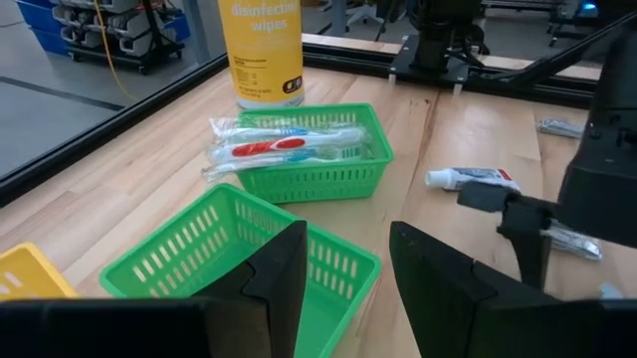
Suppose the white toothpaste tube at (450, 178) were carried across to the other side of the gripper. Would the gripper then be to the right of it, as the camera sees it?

yes

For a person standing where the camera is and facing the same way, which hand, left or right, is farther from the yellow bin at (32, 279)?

right

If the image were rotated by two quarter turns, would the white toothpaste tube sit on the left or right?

left

